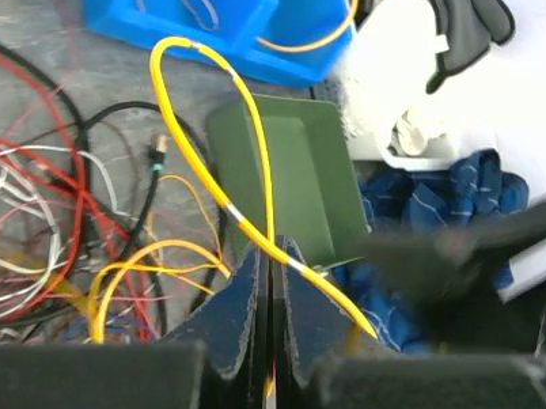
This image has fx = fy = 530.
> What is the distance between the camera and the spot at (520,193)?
The spot at (520,193) appears at a camera distance of 71.7 cm.
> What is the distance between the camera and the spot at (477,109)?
The spot at (477,109) appears at a camera distance of 81.3 cm.
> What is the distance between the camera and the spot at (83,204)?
The spot at (83,204) appears at a camera distance of 41.0 cm.
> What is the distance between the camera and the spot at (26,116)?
The spot at (26,116) appears at a camera distance of 42.0 cm.
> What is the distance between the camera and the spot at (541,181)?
The spot at (541,181) appears at a camera distance of 76.2 cm.
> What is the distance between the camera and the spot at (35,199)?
The spot at (35,199) appears at a camera distance of 39.9 cm.
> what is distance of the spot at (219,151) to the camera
The camera is separated from the spot at (219,151) by 56.1 cm.
